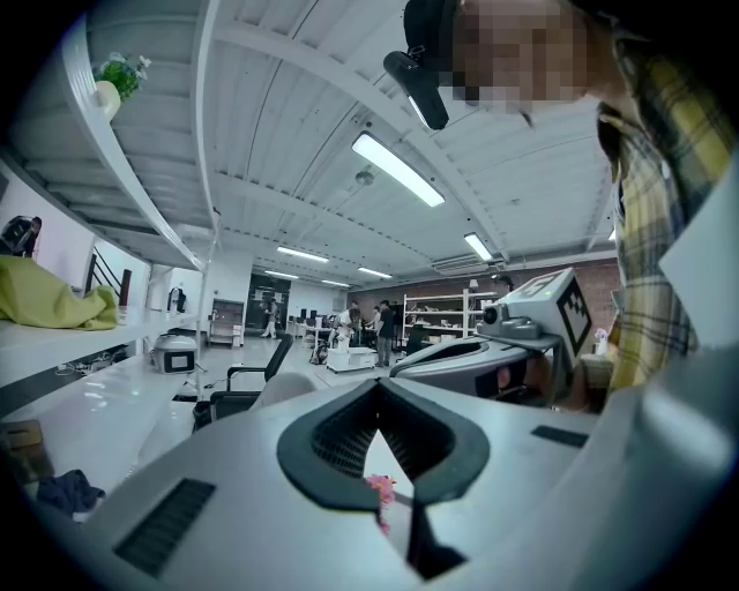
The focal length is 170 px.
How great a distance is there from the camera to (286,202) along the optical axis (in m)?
2.35

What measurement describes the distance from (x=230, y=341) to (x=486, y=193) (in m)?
6.15

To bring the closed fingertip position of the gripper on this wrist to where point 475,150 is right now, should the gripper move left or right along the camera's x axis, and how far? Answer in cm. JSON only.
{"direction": "right", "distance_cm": 108.9}

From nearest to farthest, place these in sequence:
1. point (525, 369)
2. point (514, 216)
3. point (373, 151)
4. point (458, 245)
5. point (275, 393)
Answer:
point (525, 369), point (275, 393), point (373, 151), point (514, 216), point (458, 245)

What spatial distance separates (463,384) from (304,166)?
2.52m

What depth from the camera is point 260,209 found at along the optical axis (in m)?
2.56

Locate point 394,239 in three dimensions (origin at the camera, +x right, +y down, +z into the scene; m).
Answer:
(0.516, -1.188, 3.538)

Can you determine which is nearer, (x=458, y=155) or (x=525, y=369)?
(x=525, y=369)

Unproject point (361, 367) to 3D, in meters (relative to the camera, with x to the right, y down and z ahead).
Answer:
(-0.166, 1.551, 3.603)

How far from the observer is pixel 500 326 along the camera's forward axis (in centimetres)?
14.2

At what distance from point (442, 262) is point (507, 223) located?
1902 millimetres

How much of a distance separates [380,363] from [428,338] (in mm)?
1526

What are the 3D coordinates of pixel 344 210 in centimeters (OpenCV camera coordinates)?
(-40.9, -140.2, 267.4)

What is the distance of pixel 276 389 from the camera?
0.84 m

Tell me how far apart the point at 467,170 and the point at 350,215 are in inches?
74.14

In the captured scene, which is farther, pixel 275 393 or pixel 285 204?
pixel 285 204

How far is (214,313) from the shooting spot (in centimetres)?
362.1

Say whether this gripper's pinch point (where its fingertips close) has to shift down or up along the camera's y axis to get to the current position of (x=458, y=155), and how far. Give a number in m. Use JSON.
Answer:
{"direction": "up", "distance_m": 1.560}

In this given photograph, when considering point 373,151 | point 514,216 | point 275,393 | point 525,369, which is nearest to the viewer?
point 525,369

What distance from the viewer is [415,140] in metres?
1.22

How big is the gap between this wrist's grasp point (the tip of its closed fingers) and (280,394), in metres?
1.01

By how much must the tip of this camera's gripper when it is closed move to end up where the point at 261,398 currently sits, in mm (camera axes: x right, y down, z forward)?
(-584, 496, 653)

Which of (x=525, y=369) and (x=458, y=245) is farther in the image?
(x=458, y=245)

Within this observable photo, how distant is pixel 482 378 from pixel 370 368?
3.94 m

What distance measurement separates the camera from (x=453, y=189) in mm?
1751

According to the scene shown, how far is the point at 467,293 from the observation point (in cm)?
397.1

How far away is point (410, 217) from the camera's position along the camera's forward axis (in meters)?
2.72
